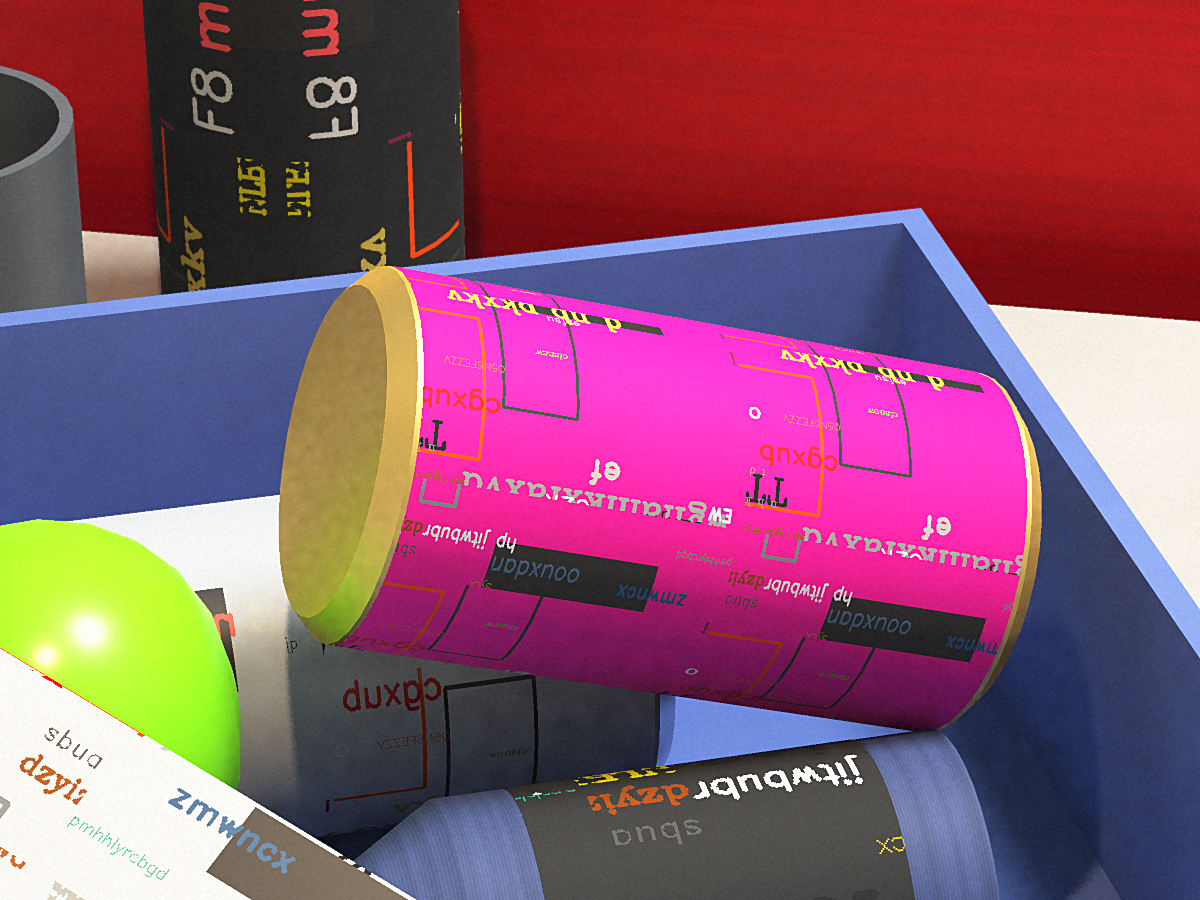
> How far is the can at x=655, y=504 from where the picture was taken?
69.5 cm.
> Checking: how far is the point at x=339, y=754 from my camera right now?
76.7 cm.
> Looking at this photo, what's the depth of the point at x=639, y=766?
78.8 cm.
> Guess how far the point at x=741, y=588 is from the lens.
70.3 cm.
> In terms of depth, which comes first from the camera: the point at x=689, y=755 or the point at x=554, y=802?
The point at x=554, y=802.
